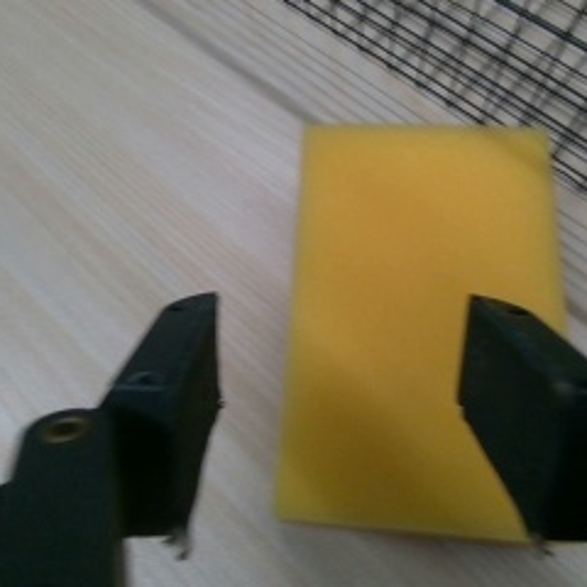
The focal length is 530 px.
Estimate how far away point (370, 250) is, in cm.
14.7
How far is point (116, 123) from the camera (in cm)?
19.8
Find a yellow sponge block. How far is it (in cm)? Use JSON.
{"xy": [426, 206], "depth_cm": 15.0}
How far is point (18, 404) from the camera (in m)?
0.162
